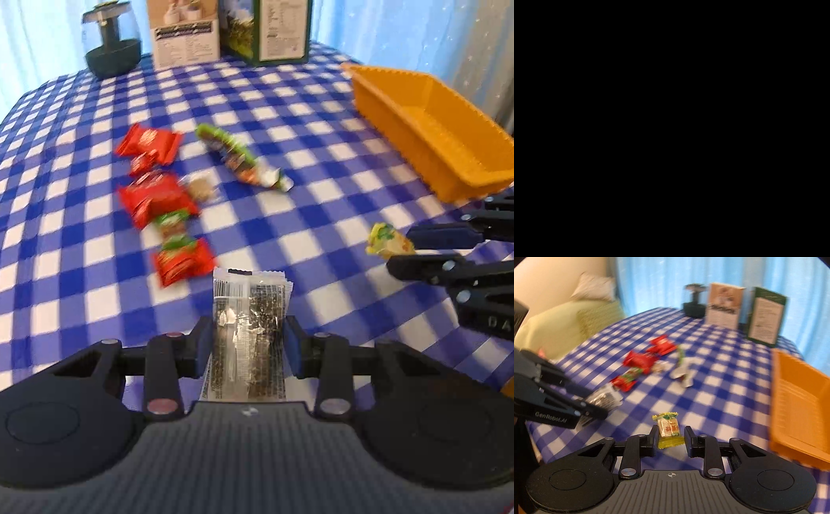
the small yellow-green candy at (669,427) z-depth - 137 mm.
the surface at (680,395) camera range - 264 mm.
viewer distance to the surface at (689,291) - 568 mm.
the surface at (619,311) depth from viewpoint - 1172 mm.
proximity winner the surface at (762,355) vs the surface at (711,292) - The surface at (762,355).
